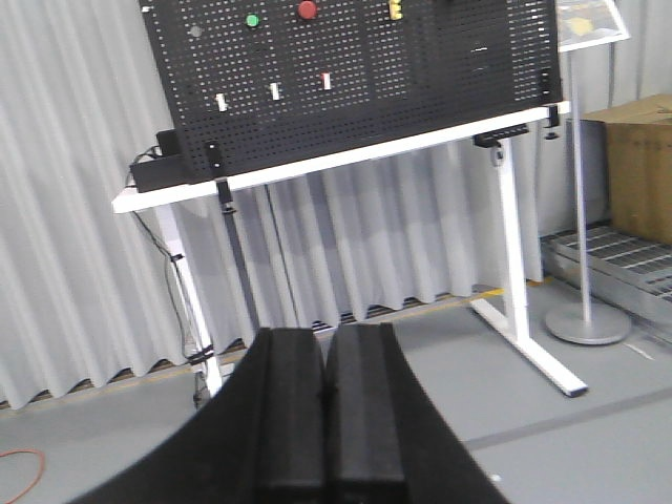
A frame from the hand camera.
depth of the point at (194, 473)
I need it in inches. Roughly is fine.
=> Looks like 3 inches.
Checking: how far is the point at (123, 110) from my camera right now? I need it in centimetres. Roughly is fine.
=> Depth: 185 centimetres.
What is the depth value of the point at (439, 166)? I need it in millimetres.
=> That's 2060 millimetres.
